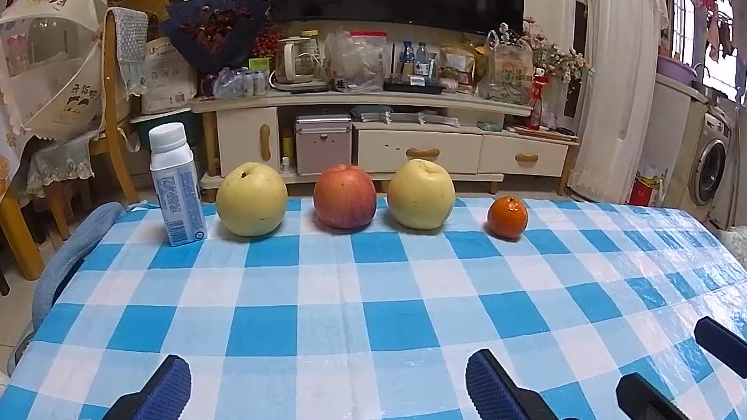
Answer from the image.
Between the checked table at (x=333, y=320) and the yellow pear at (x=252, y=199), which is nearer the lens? the checked table
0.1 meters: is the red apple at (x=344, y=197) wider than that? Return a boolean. false
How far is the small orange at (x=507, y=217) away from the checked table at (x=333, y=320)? 0.246 meters
